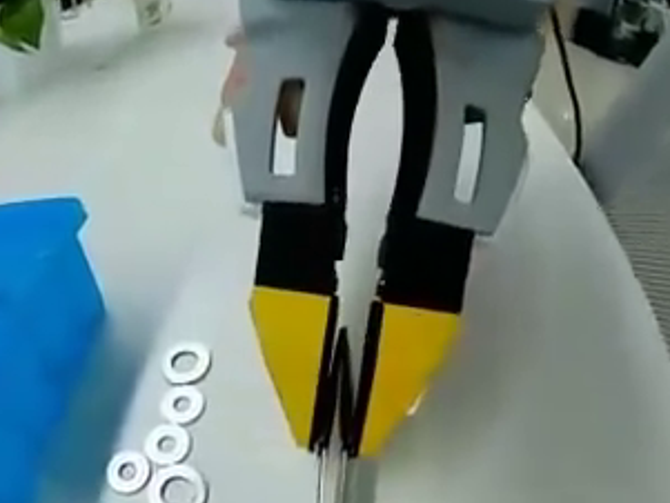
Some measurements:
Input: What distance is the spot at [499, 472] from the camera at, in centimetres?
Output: 13.5 centimetres
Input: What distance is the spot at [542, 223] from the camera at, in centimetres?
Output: 24.6 centimetres
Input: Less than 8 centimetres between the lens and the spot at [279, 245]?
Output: No
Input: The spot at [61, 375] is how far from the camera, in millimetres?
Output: 147 millimetres
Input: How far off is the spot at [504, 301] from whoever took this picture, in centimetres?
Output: 19.6 centimetres
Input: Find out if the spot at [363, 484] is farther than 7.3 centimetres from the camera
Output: Yes
